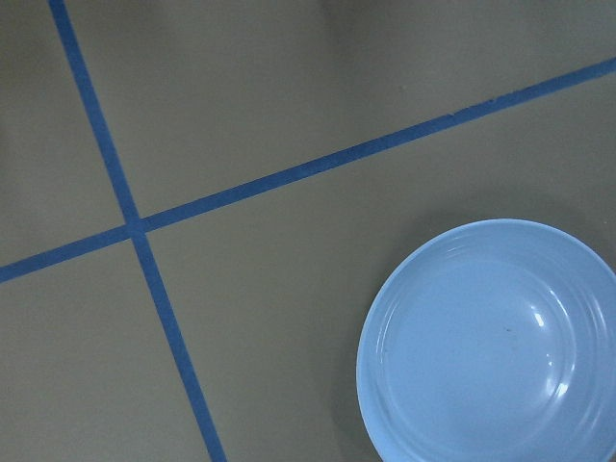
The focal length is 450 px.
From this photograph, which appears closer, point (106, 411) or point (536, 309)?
point (106, 411)

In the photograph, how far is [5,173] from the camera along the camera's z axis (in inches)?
11.46

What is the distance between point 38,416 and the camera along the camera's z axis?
29.6cm

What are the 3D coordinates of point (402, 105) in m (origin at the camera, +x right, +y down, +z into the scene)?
(0.066, -0.090, 0.314)

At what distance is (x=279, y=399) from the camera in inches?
12.24

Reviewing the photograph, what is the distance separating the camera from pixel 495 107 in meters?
0.32

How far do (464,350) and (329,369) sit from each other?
97 mm

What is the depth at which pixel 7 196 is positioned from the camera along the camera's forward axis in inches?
11.48

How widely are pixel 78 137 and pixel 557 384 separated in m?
0.38

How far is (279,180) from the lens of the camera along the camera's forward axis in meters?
0.31

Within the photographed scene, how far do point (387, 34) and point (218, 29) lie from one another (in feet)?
0.38

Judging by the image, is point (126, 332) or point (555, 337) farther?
point (555, 337)

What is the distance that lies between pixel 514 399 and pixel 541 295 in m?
0.08

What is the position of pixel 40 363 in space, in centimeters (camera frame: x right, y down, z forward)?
(-17.7, 8.6, 29.6)

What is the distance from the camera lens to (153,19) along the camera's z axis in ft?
0.98

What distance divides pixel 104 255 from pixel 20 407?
11.5 centimetres

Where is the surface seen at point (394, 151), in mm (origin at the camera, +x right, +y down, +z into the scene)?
(60, -58, 314)

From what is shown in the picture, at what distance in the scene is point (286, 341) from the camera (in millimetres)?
311

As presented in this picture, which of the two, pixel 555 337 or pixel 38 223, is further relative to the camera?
pixel 555 337

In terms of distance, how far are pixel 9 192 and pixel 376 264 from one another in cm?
25.0

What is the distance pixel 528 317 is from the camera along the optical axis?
323mm
